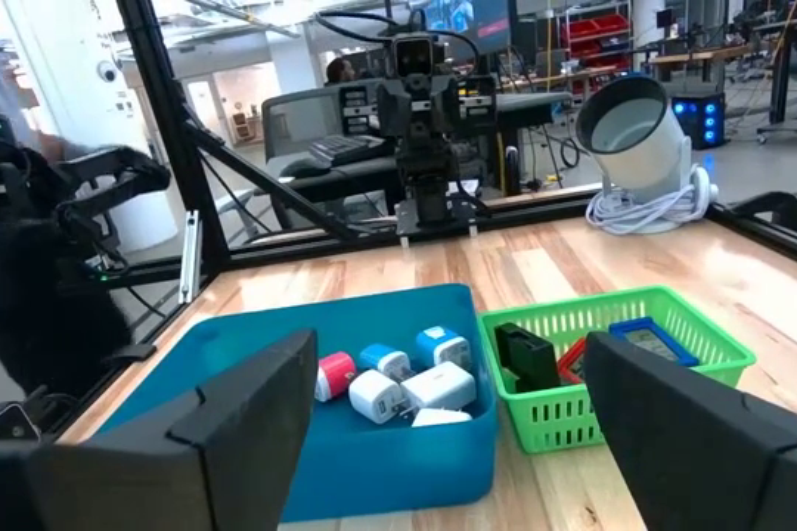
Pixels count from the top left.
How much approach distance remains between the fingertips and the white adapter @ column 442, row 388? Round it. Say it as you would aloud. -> Twenty-one centimetres.
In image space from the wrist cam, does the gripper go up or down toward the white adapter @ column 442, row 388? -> Down.
